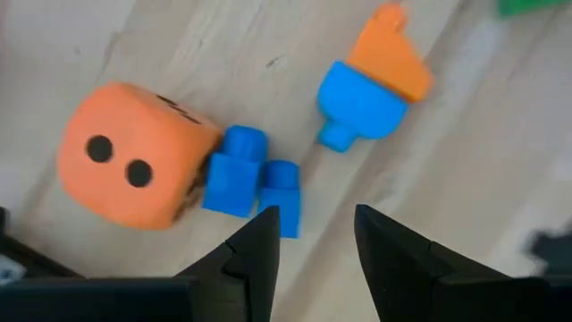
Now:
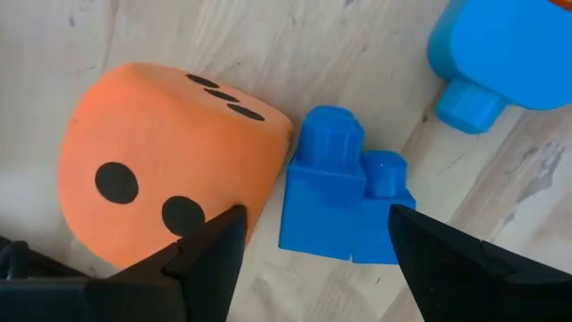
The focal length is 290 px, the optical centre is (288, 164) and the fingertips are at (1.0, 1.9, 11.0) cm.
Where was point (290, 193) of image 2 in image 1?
[212, 171]
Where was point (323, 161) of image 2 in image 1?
[236, 154]
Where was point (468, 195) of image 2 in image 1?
[344, 197]
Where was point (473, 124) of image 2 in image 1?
[337, 145]
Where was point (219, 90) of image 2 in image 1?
[177, 107]
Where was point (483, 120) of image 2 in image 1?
[343, 143]
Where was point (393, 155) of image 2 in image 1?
[291, 161]
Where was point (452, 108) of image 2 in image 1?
[327, 135]
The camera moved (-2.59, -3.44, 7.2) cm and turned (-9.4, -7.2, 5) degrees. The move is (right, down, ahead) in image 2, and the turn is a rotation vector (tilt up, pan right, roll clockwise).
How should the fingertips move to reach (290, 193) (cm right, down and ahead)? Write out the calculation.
Match in image 1: (212, 171)
Lens distortion: small
Corrected for the turn = (212, 171) rotated by (9.4, 7.2, -5) degrees = (248, 129)
Shift in y = 129 - 193 = -64 px
Pixels from centre = 129 - 164 = -35 px
Depth = (focal length * move down - pixels from centre * move ahead) / shift = (290 * (-3.44) - (-35) * 7.2) / (-64) = (-997.6 - (-252)) / (-64) = -745.6 / (-64) = 11.7 cm
Right of the camera = (x - centre x) * depth / focal length = (290 - 288) * 11.7 / 290 = 0.1 cm
Down from the camera = (y - centre y) * depth / focal length = (193 - 164) * 11.7 / 290 = 1.2 cm
Offset = (right, down, depth) - fingertips = (0.1, 1.2, 11.7) - (1.0, 1.9, 11.0) = (-0.9, -0.7, 0.7) cm
Between the fingers? maybe
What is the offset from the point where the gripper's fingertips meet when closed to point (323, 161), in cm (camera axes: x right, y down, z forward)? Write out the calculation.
Match in image 1: (236, 154)
Lens distortion: small
Corrected for the turn = (236, 154) rotated by (9.4, 7.2, -5) degrees = (270, 109)
Shift in x = 270 - 323 = -53 px
Pixels from centre = 270 - 288 = -18 px
Depth = (focal length * move right - pixels from centre * move ahead) / shift = (290 * (-2.59) - (-18) * 7.2) / (-53) = (-751.1 - (-129.6)) / (-53) = -621.5 / (-53) = 11.7 cm
Right of the camera = (x - centre x) * depth / focal length = (323 - 288) * 11.7 / 290 = 1.4 cm
Down from the camera = (y - centre y) * depth / focal length = (161 - 164) * 11.7 / 290 = -0.1 cm
Offset = (right, down, depth) - fingertips = (1.4, -0.1, 11.7) - (1.0, 1.9, 11.0) = (0.4, -2.0, 0.7) cm
Between the fingers? maybe
